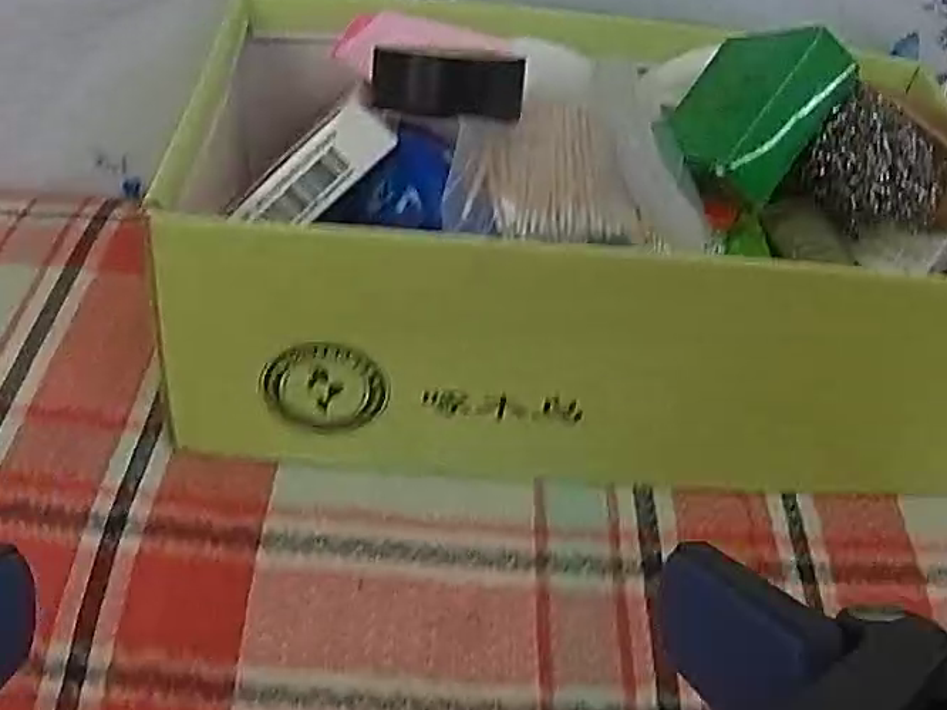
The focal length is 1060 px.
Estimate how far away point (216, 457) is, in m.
0.317
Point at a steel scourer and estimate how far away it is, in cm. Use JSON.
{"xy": [870, 158], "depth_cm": 29.8}
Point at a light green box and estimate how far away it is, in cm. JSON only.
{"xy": [607, 363], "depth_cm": 28.3}
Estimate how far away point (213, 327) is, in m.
0.285
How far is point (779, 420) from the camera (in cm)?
29.2
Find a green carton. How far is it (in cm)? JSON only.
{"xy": [762, 108], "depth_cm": 30.3}
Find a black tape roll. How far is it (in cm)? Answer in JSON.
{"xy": [447, 81], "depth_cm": 30.7}
